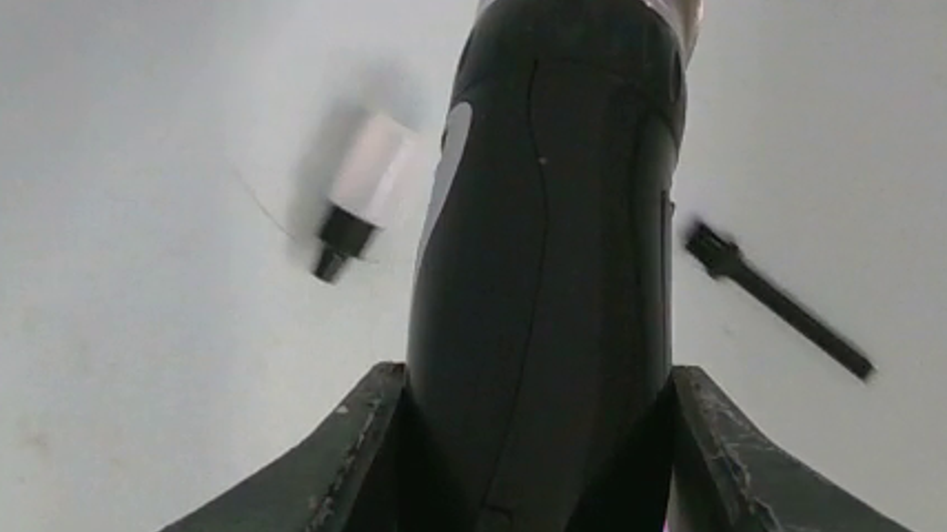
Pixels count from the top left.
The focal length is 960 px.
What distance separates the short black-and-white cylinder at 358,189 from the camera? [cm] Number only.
29.6
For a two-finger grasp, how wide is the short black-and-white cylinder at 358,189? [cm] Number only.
2.2
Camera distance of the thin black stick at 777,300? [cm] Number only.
32.4
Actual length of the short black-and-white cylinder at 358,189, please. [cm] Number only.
5.4
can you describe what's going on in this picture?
two dark gripper fingers are on either side of a large, smooth black object with a grey patch on its side. behind it is a pale surface with a small white and black item on the left and a thin dark stick with a wider end on the right.
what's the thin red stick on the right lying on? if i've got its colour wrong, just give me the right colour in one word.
black
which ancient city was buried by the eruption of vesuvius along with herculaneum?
pompeii
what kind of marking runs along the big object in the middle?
a thin, slightly curved seam line runs lengthwise down its surface.
